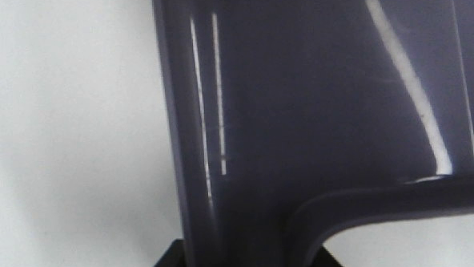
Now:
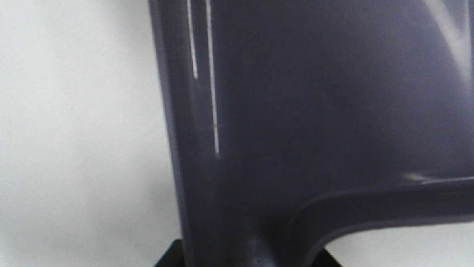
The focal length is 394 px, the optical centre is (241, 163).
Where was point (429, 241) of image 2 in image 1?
[462, 232]
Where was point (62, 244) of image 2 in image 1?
[137, 190]
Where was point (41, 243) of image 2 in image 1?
[119, 186]
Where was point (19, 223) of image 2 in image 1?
[103, 165]
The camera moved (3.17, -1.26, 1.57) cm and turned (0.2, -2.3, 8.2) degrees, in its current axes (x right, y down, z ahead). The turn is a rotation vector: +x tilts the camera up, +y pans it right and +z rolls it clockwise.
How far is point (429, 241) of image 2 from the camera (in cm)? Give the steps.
Match in image 1: (462, 232)
Lens distortion: small
With the camera's turn undone = (462, 232) rotated by (-0.2, 2.3, -8.2) degrees = (491, 201)
Parallax in x = 491 - 429 = 62 px
Pixels from centre = 491 - 241 = 250 px
Depth = (focal length * move right - pixels from centre * move ahead) / parallax = (394 * 3.17 - 250 * 1.57) / 62 = (1248.98 - 392.5) / 62 = 856.48 / 62 = 13.8 cm
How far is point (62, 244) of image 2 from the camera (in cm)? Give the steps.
Match in image 1: (137, 190)
Lens distortion: small
With the camera's turn undone = (137, 190) rotated by (-0.2, 2.3, -8.2) degrees = (159, 204)
Parallax in x = 159 - 62 = 97 px
Pixels from centre = 159 - 241 = -82 px
Depth = (focal length * move right - pixels from centre * move ahead) / parallax = (394 * 3.17 - (-82) * 1.57) / 97 = (1248.98 - (-128.74)) / 97 = 1377.72 / 97 = 14.2 cm
